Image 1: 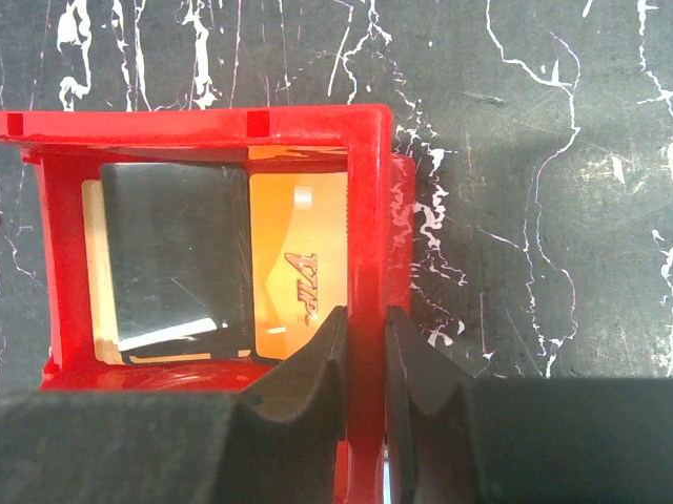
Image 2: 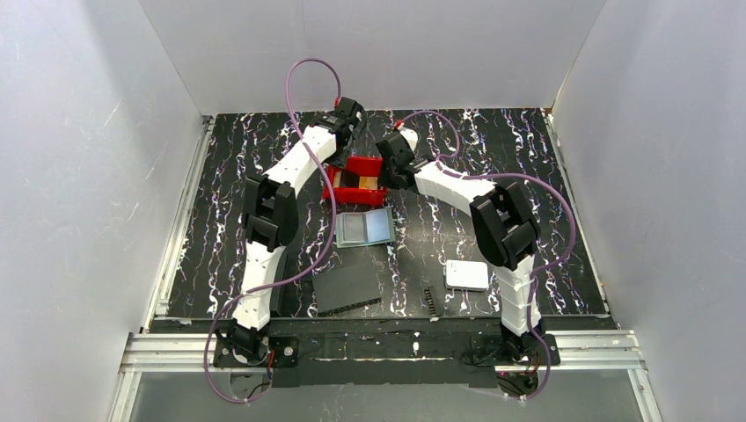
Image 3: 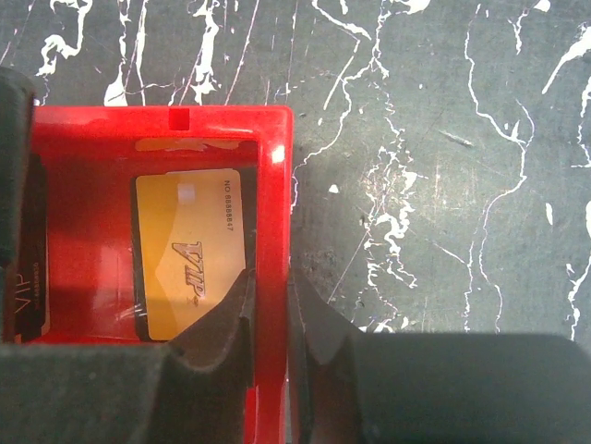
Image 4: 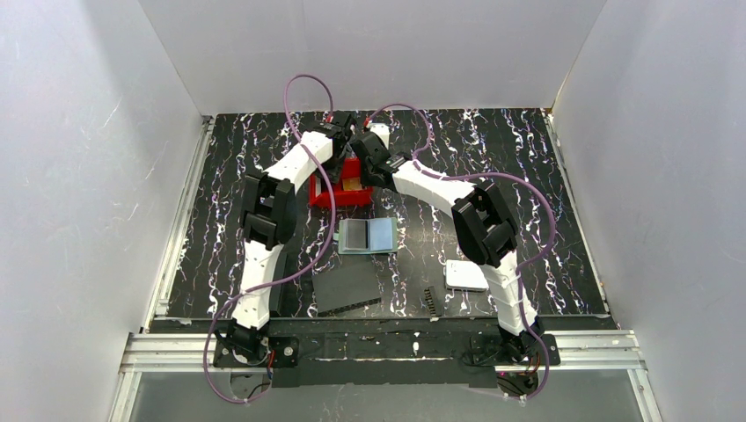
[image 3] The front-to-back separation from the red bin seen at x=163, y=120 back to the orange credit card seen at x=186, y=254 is 0.07 meters.
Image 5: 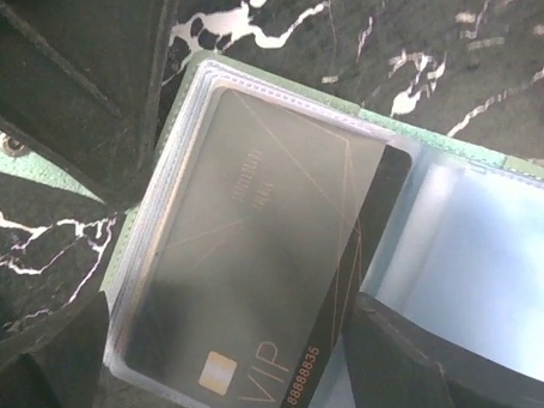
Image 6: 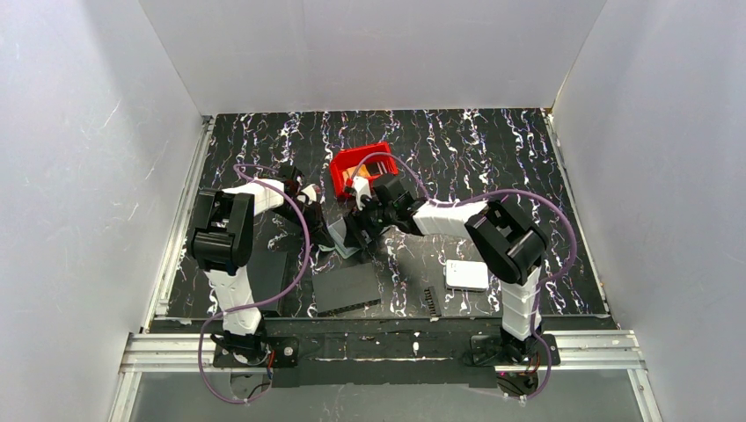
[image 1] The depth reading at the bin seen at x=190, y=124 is 0.13 meters.
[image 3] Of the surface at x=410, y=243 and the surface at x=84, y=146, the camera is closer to the surface at x=84, y=146.
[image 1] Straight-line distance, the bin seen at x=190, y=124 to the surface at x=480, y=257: 0.12 meters.
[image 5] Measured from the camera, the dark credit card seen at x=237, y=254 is 0.15 meters away.
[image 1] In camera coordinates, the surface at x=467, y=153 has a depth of 0.18 meters.
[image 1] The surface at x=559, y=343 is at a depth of 0.17 meters.
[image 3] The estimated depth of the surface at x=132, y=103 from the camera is 0.20 meters.
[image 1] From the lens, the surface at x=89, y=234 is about 0.20 meters away.
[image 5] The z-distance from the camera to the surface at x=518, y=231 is 0.15 meters.
